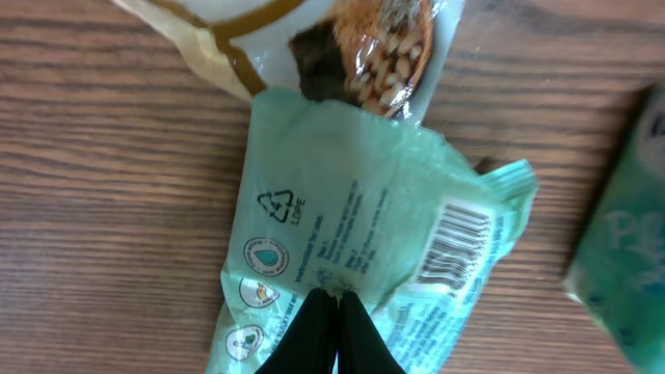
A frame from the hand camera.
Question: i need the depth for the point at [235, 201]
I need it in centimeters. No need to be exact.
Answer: about 12 cm

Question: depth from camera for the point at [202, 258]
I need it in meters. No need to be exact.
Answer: about 0.13 m

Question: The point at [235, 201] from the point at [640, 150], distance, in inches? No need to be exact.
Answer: about 5 in

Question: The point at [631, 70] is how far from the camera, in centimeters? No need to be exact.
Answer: about 10 cm

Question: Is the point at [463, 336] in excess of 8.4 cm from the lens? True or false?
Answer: true

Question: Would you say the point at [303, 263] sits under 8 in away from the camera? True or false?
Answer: true

